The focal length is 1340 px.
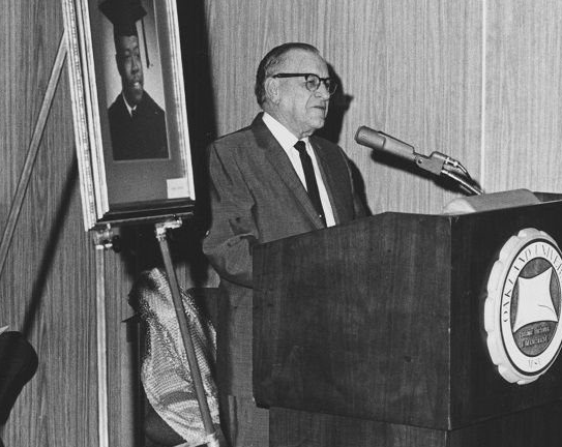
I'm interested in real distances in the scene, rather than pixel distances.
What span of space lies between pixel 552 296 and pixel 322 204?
91 cm

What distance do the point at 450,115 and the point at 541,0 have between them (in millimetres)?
509

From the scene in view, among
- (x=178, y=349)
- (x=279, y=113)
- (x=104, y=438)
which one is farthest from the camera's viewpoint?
(x=178, y=349)

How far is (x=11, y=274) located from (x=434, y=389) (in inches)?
108

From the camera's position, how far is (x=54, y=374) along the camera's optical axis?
16.6ft

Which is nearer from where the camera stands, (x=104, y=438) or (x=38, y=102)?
(x=104, y=438)

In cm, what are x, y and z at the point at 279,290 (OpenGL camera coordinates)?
(0, -15, -295)

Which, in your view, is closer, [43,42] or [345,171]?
[345,171]

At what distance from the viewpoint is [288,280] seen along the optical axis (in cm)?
294

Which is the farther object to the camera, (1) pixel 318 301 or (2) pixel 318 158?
(2) pixel 318 158

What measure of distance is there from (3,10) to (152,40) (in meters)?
2.27

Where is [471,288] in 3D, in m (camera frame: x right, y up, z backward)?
(0.37, -0.13, -2.64)

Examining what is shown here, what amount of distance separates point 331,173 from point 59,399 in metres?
1.87

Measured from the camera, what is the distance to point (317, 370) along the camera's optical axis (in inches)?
113

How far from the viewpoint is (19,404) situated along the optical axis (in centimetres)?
508

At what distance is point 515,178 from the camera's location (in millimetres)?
4893

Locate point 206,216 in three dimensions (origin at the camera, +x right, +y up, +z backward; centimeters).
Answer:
(-27, 2, -482)

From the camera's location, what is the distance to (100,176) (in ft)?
8.80

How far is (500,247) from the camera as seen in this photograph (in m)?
2.71

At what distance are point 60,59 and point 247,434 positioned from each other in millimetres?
1173

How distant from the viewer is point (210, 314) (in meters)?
4.74

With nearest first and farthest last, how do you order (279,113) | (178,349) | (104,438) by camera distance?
(104,438)
(279,113)
(178,349)

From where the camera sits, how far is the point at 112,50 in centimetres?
278
